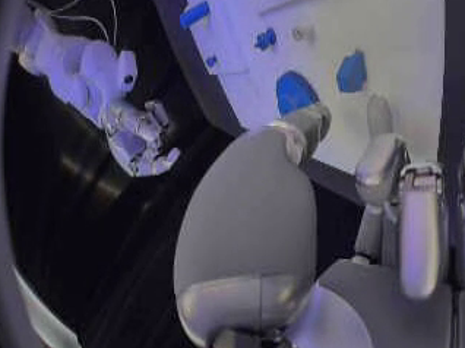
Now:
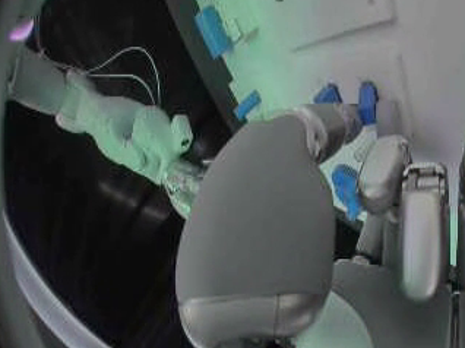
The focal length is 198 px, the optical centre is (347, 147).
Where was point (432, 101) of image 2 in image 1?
out of view
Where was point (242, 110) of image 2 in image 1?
[188, 18]
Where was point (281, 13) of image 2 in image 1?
out of view
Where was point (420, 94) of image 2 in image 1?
out of view
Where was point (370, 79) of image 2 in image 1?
out of view
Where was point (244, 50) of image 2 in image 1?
out of view
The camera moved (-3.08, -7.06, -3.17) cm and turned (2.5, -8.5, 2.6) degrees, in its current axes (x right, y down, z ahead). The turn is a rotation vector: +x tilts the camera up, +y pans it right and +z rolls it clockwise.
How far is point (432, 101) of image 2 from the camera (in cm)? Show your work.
In image 1: out of view, so can't triangulate
Depth ≈ 11.9 cm
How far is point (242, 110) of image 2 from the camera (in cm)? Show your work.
In image 1: (188, 18)
Lens distortion: too large to triangulate
Depth ≈ 24.1 cm
